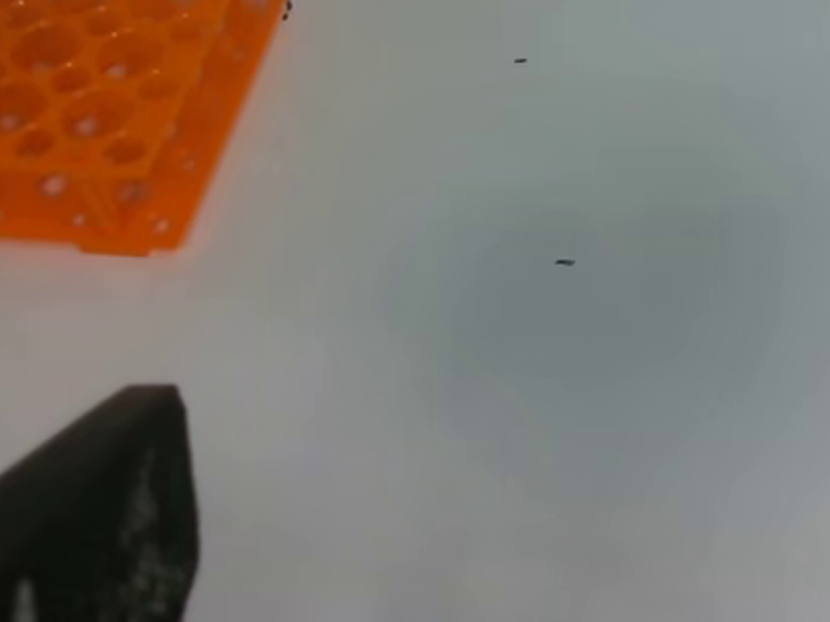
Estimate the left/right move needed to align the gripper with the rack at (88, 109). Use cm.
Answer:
Roughly 18.2 cm left.
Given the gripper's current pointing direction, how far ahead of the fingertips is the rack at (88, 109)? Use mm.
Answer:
342 mm more.
